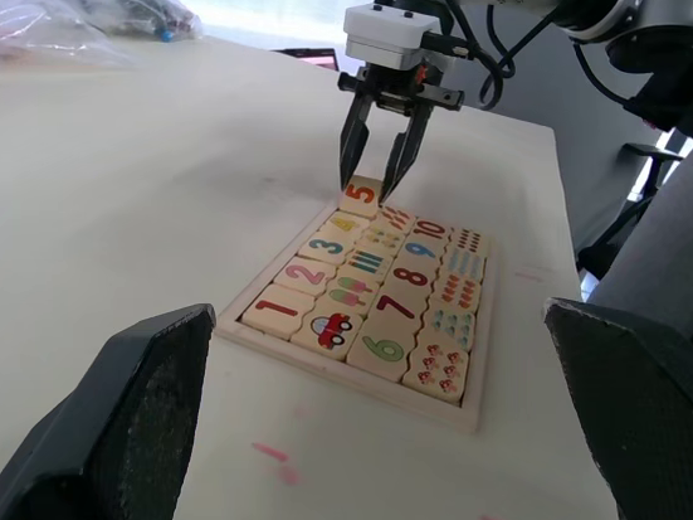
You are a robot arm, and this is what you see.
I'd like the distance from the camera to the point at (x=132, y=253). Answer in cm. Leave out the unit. 28.1
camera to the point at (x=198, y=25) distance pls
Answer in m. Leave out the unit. 0.789
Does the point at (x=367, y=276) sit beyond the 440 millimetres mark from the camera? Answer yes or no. no
